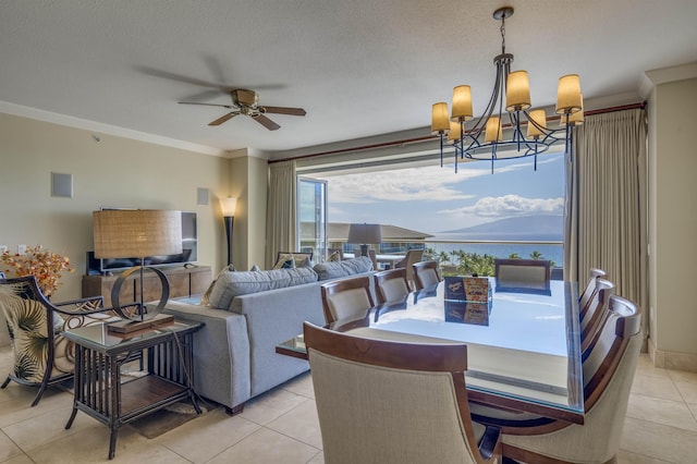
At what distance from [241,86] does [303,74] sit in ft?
2.13

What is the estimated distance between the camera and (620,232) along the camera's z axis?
369 centimetres

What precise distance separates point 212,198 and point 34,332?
3.76 m

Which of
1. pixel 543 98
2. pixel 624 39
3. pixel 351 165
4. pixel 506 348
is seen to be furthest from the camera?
pixel 351 165

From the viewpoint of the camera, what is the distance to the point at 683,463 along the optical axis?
6.22ft

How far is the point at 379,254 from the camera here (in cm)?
679

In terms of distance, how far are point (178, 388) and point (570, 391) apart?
89.5 inches

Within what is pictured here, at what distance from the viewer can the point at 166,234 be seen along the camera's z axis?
2332 millimetres

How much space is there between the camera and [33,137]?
13.4 feet

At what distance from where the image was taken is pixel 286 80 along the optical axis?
3344mm

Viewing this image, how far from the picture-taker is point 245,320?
2.45 metres

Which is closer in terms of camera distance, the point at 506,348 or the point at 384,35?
the point at 506,348

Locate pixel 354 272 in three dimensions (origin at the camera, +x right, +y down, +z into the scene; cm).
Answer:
(6, 40, 360)

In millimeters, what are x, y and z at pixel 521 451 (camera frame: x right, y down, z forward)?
(597, 758, 1285)

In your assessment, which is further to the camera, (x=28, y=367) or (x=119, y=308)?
(x=28, y=367)

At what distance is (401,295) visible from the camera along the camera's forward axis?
2.75m

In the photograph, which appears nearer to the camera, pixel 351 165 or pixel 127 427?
pixel 127 427

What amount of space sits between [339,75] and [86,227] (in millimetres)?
3621

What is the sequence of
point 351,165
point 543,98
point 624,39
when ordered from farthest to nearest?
1. point 351,165
2. point 543,98
3. point 624,39

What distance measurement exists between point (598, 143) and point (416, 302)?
2849mm

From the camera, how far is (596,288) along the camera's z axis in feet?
6.61

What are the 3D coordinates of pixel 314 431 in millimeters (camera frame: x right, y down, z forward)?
(-204, 1186, 2207)

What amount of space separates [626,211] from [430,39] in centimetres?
267
